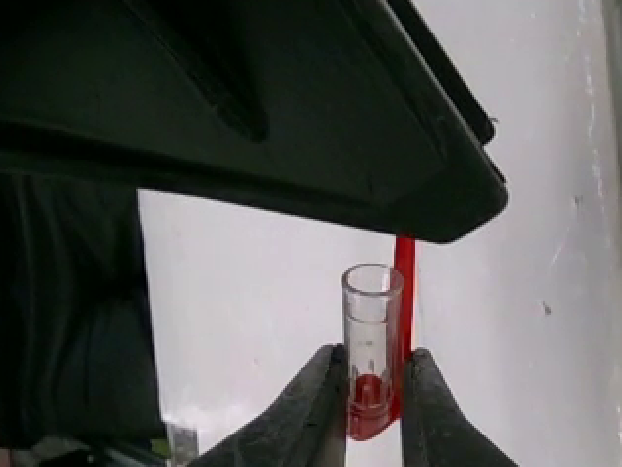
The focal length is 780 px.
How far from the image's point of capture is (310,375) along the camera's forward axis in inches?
4.90

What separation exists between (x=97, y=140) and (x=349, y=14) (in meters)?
0.038

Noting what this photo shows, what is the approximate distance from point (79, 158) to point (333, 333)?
1.419 ft

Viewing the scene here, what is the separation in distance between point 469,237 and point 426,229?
0.297 metres

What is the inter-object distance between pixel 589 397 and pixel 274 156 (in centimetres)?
27.8

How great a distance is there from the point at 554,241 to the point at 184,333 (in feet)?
1.569

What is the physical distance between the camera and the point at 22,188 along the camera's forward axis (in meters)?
0.944

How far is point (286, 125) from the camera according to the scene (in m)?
0.104

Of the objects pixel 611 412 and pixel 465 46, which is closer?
pixel 611 412

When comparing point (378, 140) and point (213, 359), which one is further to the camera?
point (213, 359)

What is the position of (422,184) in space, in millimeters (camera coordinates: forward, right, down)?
(106, 15, -7)

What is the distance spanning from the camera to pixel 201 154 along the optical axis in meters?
0.107

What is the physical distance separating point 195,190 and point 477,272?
12.06 inches

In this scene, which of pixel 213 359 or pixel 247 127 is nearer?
pixel 247 127

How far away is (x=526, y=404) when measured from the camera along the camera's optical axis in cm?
37.1

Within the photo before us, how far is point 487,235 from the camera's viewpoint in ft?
1.274

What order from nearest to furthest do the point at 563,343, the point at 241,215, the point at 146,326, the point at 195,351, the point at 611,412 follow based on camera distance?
1. the point at 611,412
2. the point at 563,343
3. the point at 241,215
4. the point at 195,351
5. the point at 146,326

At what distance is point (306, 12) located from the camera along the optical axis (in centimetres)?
9.7

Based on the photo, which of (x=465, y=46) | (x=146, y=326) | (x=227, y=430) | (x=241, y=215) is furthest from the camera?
(x=146, y=326)

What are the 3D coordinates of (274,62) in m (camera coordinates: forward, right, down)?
(0.100, -0.004, -0.022)

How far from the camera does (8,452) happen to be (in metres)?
1.036

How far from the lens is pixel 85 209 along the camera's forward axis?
36.47 inches

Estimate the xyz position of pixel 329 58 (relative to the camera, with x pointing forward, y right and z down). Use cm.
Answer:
(9.9, 0.3, -2.2)
